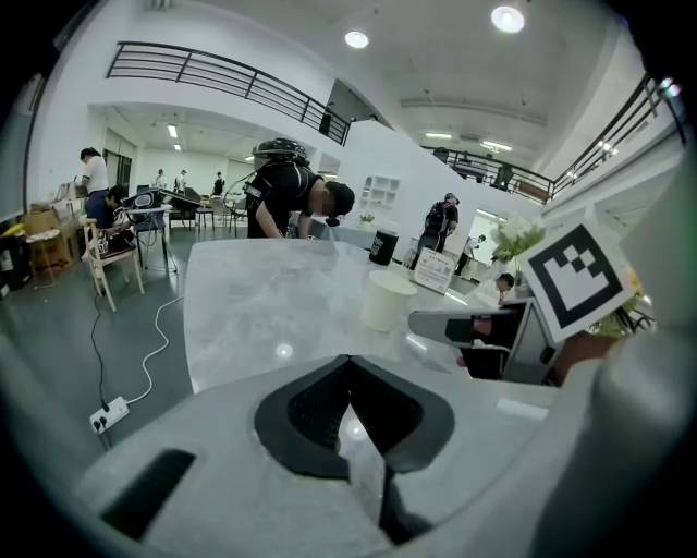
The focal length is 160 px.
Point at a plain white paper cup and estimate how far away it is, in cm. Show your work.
Pixel: (388, 293)
Endpoints: (367, 289), (401, 312)
Size in pixels = √((401 − 367)² + (312 − 289)²) = 41 px
Physical size ≈ 5.8 cm
Depth = focal length × physical size ÷ size in pixels = 160 × 5.8 ÷ 41 = 22.6 cm
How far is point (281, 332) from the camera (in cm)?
18.3
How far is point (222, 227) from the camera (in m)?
3.12
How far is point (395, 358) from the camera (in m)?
0.19
